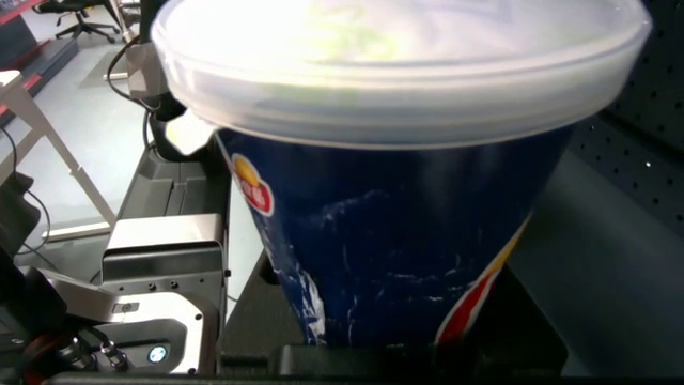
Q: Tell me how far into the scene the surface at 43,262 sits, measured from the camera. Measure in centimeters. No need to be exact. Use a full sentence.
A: The camera sees the surface at 43,262 at a depth of 144 centimeters.
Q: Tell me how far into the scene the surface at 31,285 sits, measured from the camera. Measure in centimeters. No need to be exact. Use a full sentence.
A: The camera sees the surface at 31,285 at a depth of 29 centimeters.
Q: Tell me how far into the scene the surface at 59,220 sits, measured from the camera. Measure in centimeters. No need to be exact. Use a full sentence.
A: The camera sees the surface at 59,220 at a depth of 159 centimeters.
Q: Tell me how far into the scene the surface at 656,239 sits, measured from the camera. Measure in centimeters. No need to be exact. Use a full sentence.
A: The camera sees the surface at 656,239 at a depth of 31 centimeters.
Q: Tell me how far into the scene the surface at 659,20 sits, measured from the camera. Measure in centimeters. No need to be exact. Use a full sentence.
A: The camera sees the surface at 659,20 at a depth of 32 centimeters.
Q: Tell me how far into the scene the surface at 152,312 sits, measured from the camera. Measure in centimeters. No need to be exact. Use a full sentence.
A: The camera sees the surface at 152,312 at a depth of 39 centimeters.
